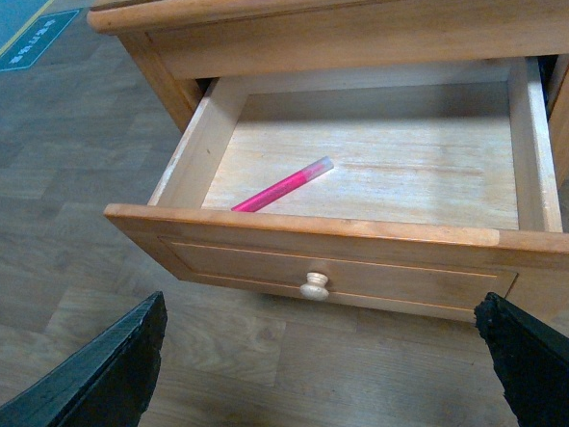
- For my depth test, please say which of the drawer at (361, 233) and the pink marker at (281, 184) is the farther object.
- the pink marker
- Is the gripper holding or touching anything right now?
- No, the gripper doesn't appear to be holding or touching anything.
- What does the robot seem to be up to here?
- It seems to be putting something into an open drawer or taking something out of it, though the photo doesn't show which.
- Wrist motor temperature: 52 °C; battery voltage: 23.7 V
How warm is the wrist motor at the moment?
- The wrist motor is at 52 °C.
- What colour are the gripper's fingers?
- The gripper's fingers are black.
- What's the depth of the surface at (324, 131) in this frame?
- around 18.1 inches
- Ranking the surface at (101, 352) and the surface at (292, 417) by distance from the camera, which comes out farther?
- the surface at (292, 417)
